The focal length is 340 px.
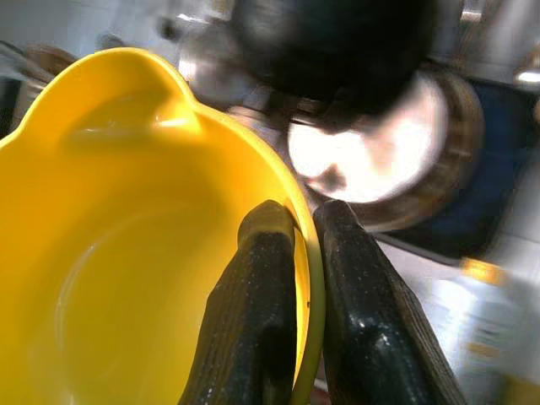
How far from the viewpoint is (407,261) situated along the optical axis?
1.614 ft

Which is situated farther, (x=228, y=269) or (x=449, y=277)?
(x=449, y=277)

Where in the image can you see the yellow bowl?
(127, 270)

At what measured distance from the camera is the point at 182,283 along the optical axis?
13.7 cm

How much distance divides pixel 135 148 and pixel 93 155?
19 millimetres

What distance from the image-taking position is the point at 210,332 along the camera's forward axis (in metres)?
0.059

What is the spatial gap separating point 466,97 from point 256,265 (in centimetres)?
48.5

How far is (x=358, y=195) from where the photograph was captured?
1.523ft

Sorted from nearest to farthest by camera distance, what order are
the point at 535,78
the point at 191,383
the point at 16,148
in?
1. the point at 191,383
2. the point at 16,148
3. the point at 535,78

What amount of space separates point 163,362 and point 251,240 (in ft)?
0.285

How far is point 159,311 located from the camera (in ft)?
0.449

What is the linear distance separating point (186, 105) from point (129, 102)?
38mm

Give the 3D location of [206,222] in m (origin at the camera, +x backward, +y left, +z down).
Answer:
(-0.139, 0.026, 0.010)

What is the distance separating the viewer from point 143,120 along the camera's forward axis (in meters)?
0.132

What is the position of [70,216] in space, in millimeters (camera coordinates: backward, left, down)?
(-151, 89, 8)

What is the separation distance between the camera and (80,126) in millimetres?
135

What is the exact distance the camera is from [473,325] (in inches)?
16.00

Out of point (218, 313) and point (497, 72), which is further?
point (497, 72)
